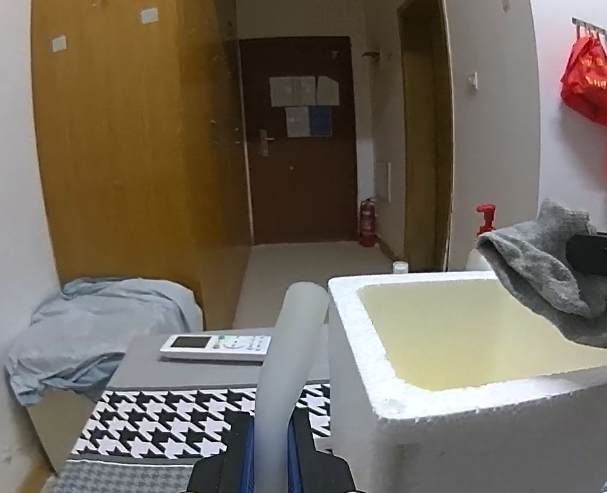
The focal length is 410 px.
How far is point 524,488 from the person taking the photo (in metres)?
0.17

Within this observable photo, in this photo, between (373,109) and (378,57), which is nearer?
(378,57)

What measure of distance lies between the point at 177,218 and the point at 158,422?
1.12 meters

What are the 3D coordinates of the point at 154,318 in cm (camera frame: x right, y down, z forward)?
(-46.1, 21.5, 119.8)

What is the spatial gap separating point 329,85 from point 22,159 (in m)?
3.07

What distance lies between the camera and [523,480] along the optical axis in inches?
6.51

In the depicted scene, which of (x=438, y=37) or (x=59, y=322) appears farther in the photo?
(x=438, y=37)

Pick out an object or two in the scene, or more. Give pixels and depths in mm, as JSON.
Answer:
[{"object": "crumpled grey sock", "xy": [558, 281], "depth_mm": 168}, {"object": "white remote control", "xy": [216, 347], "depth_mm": 509}, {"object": "soft bendy tube", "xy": [280, 420], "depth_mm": 104}, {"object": "open white foam box", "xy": [485, 407], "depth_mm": 151}, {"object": "black-and-white houndstooth tablecloth", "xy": [166, 426], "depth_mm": 373}]

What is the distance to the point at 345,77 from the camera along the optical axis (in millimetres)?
3717

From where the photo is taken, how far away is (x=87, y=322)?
116.1cm

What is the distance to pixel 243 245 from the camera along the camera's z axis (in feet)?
10.47

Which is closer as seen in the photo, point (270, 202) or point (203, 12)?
point (203, 12)

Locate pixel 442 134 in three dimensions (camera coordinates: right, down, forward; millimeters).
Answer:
(864, -721, 2398)

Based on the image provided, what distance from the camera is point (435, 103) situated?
2646 millimetres

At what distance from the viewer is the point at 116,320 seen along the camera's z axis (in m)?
1.18

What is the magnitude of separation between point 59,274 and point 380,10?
124.67 inches

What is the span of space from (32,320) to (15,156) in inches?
23.20

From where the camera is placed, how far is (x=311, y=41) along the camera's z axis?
3.61 m
